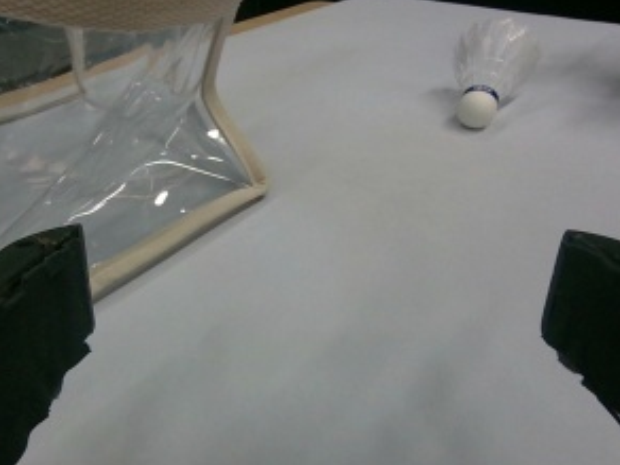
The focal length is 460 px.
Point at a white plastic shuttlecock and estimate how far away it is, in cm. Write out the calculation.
Location: (497, 52)
Endpoints: (460, 45), (514, 92)
Apparent size = sqrt((514 - 460)^2 + (92 - 45)^2) = 72 px
Real size: about 5.4 cm
Distance = focal length * real size / apparent size = 460 * 5.4 / 72 = 34.5 cm
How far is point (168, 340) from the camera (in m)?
0.188
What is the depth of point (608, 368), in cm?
7.6
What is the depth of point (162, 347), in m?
0.185
